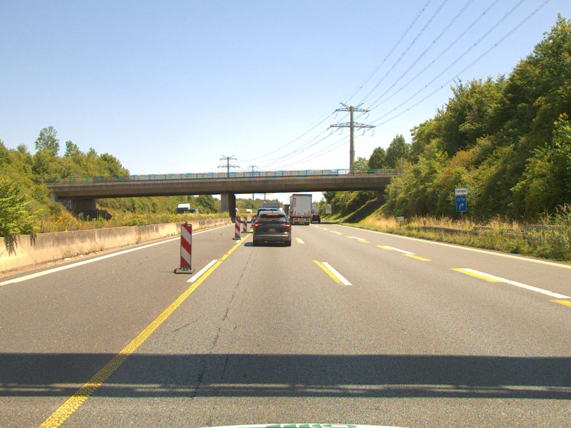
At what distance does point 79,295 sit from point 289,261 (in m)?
8.64

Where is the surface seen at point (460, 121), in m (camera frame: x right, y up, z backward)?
(18.79, 9.49, -61.98)

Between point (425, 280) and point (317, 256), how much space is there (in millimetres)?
7615

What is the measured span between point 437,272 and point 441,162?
43938 mm

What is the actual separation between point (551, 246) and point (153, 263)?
581 inches

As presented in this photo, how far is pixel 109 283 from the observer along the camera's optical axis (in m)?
12.0

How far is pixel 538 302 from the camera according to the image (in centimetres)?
1048

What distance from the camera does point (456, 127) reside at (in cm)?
6239

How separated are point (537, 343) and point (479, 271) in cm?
894

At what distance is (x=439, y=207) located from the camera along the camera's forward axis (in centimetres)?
4985

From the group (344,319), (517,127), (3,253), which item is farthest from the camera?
(517,127)

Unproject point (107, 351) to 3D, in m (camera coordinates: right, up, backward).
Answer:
(-1.93, -1.43, -6.26)

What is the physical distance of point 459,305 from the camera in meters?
9.87

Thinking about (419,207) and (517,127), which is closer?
(517,127)

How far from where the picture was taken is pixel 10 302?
9551 millimetres

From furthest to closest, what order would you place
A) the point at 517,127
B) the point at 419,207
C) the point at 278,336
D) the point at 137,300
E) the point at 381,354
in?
the point at 419,207 > the point at 517,127 > the point at 137,300 > the point at 278,336 > the point at 381,354

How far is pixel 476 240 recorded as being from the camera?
29359 millimetres

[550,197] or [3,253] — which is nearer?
[3,253]

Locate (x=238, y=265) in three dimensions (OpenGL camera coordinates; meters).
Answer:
(-1.39, -1.44, -17.01)

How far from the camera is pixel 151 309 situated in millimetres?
9211

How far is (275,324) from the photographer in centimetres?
792

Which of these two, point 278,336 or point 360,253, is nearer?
point 278,336

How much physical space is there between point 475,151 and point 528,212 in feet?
59.4
